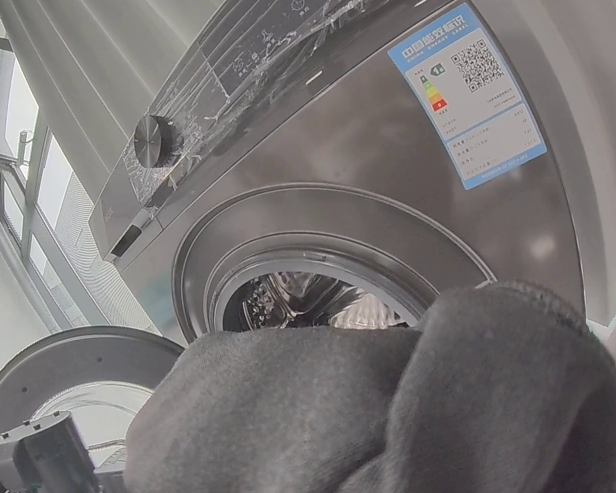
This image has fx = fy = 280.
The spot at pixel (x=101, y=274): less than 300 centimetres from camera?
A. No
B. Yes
B
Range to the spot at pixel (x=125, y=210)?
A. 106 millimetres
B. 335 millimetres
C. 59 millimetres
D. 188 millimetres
B
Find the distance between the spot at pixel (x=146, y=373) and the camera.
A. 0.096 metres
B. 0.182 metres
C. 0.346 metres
C
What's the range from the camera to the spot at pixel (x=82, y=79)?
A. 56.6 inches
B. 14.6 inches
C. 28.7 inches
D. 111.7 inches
C
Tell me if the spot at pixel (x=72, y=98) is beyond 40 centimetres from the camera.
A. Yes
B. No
A
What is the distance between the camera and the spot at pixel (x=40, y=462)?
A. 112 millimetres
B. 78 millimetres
B
